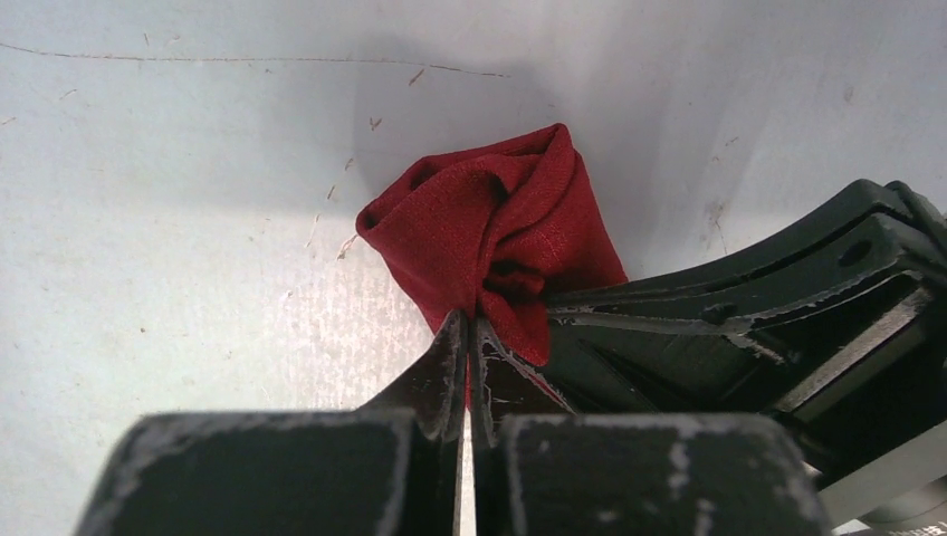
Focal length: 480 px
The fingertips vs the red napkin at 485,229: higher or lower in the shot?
The fingertips are lower in the shot.
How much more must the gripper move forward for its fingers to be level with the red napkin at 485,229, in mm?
Along the tool axis, the red napkin at 485,229 sits beyond the tool tip by 16mm.
